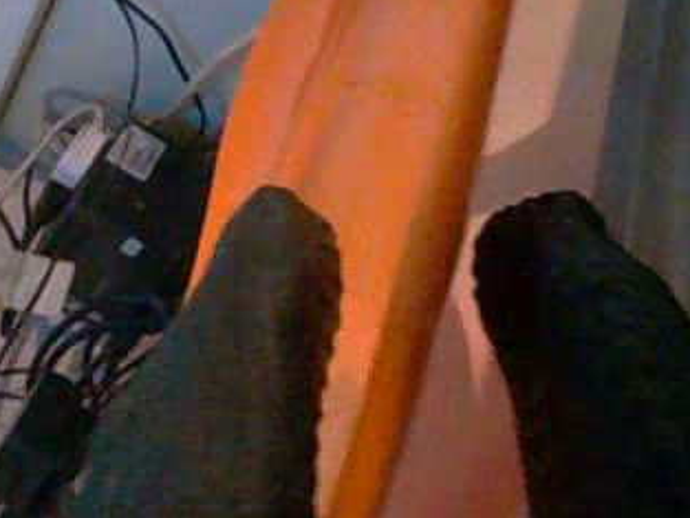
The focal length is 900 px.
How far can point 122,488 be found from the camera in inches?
2.45

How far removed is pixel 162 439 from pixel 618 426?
0.034 m

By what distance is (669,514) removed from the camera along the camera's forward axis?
64 millimetres

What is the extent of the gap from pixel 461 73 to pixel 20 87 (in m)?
0.721

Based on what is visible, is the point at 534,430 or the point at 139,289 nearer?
the point at 534,430

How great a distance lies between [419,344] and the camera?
83 mm

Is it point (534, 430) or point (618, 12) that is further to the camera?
point (618, 12)

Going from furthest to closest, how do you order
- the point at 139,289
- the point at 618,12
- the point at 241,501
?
the point at 139,289 > the point at 618,12 > the point at 241,501

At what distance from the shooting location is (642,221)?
0.217 meters

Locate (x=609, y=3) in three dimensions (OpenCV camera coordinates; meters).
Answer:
(0.095, -0.091, 0.308)

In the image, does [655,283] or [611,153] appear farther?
[611,153]

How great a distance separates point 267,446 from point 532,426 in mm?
28

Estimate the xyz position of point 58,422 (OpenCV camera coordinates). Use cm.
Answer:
(-16.5, 9.3, 51.5)

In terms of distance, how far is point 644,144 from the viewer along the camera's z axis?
0.774ft

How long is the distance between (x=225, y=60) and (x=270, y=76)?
1.163 feet

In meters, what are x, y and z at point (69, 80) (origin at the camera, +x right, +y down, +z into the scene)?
(-0.227, -0.147, 0.712)

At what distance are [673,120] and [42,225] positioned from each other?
544 millimetres

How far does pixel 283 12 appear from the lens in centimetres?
26.4

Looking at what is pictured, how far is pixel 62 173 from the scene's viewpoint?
650 millimetres

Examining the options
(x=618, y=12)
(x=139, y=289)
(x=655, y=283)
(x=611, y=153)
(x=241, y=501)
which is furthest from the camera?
(x=139, y=289)

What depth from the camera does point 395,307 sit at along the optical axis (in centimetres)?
8.3

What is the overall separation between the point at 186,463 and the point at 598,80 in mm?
252

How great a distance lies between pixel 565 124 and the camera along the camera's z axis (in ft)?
0.944
